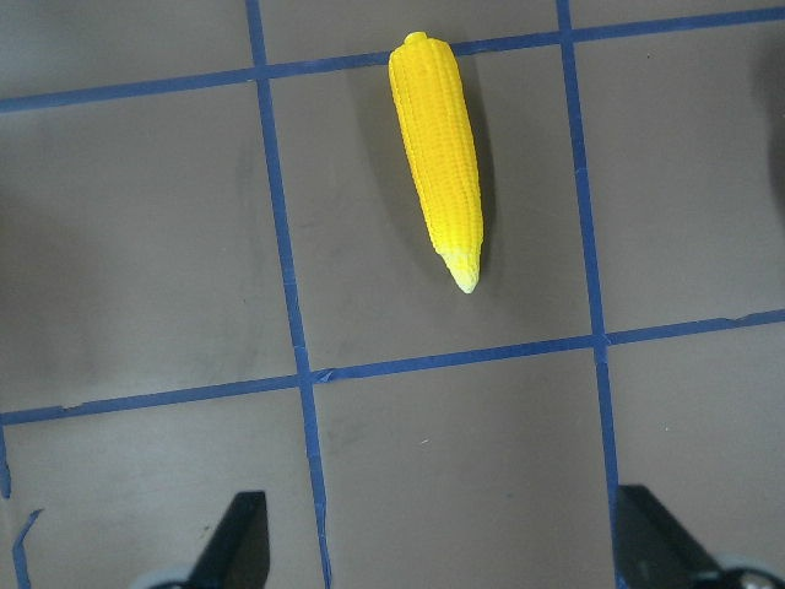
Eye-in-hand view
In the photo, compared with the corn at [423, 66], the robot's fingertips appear lower.
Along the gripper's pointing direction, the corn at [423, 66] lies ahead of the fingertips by 245 mm.
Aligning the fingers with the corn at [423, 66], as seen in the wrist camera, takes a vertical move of 188 mm up.
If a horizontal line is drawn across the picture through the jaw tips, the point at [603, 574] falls below it.
